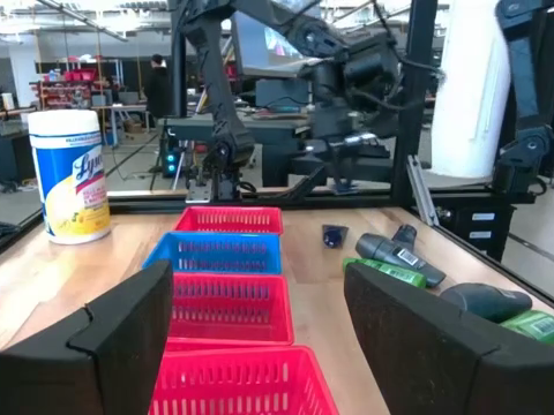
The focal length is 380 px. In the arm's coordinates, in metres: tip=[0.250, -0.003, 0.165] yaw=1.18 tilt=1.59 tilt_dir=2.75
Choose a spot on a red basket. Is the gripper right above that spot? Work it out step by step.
Red basket: pixel (244, 380)
Spot straight below the gripper: below the image
Error right in the image ≈ -0.001 m
Error up in the image ≈ 0.122 m
Image right, in the arm's axes = (cos(yaw), sin(yaw)) = (cos(1.18), sin(1.18)) = (0.381, 0.925)
Image up, in the arm's axes = (-sin(yaw), cos(yaw)) = (-0.925, 0.381)
Move = error right × image right + error up × image up = -0.001 × (0.381, 0.925) + 0.122 × (-0.925, 0.381) = (-0.113, 0.046) m
New position = tip + move = (0.250, -0.003) + (-0.113, 0.046) = (0.137, 0.043) m
Distance to move = √((-0.113)² + 0.046²) = 0.122 m
Lined up (within 0.02 m)? 0.122 ≥ 0.02, so no
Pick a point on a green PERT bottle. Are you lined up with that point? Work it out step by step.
Green PERT bottle: pixel (537, 324)
Spot straight below the gripper: below the image
Error right in the image ≈ 0.272 m
Error up in the image ≈ 0.192 m
Image right, in the arm's axes = (cos(yaw), sin(yaw)) = (cos(1.18), sin(1.18)) = (0.381, 0.925)
Image up, in the arm's axes = (-sin(yaw), cos(yaw)) = (-0.925, 0.381)
Move = error right × image right + error up × image up = 0.272 × (0.381, 0.925) + 0.192 × (-0.925, 0.381) = (-0.074, 0.325) m
New position = tip + move = (0.250, -0.003) + (-0.074, 0.325) = (0.176, 0.322) m
Distance to move = √((-0.074)² + 0.325²) = 0.333 m
Lined up (within 0.02 m)? 0.333 ≥ 0.02, so no
